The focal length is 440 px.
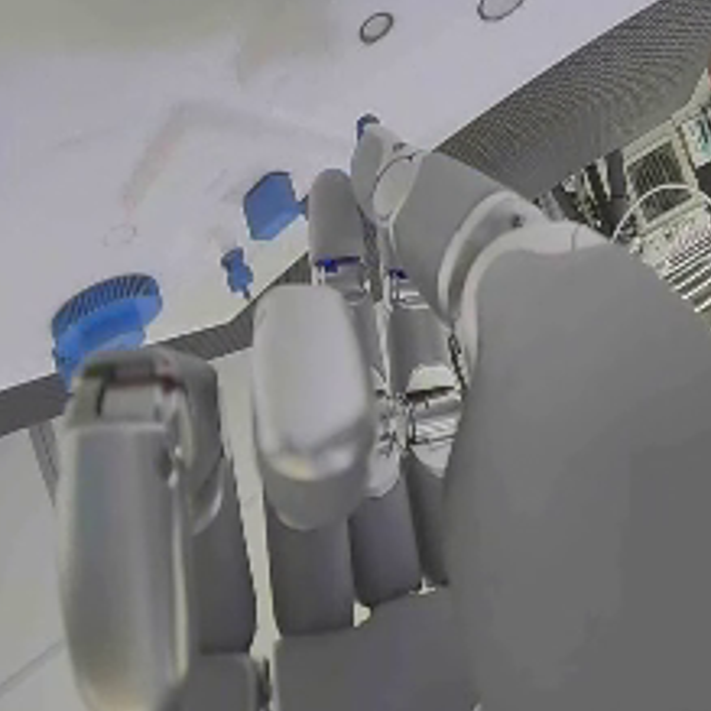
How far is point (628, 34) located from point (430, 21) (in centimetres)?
17.0

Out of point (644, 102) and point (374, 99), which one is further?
point (644, 102)

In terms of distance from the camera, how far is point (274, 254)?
0.311 meters

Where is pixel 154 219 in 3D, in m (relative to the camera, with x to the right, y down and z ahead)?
(-0.089, -0.044, 0.182)

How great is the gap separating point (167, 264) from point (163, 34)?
14.9cm

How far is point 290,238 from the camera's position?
297mm

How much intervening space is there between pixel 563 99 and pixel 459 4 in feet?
0.620

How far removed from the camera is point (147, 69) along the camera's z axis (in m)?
0.109

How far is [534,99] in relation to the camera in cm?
25.2

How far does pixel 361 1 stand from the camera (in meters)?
0.117

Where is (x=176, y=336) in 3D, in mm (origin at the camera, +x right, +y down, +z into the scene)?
(-154, -12, 372)

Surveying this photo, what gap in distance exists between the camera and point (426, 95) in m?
0.188

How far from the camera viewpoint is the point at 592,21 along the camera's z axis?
0.171 m

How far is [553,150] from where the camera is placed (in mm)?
392

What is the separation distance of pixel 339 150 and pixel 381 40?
6.7 centimetres

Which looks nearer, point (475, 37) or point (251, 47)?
point (251, 47)

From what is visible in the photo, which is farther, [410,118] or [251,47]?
[410,118]
